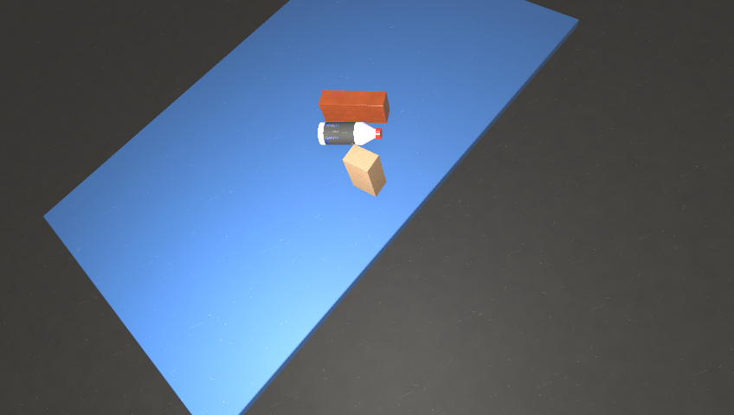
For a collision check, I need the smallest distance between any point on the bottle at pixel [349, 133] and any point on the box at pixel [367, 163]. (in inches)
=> 3
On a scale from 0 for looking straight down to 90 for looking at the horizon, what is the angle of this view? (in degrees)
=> 28
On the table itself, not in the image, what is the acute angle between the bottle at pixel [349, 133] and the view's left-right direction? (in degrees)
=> 8
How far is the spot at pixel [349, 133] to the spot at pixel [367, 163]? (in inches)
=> 7
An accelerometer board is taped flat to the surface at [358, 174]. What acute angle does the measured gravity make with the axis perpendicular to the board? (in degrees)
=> 90
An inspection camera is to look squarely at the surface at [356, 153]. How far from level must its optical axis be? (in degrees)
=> 90
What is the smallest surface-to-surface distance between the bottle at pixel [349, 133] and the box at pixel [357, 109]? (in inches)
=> 1
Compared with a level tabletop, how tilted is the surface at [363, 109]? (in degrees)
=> 88
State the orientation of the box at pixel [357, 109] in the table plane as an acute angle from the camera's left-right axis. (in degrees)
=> 11
